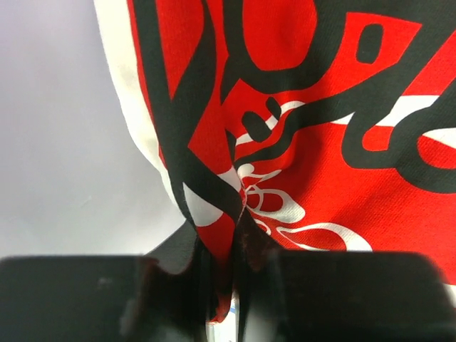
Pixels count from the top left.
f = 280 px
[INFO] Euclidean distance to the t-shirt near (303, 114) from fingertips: 0.071 m
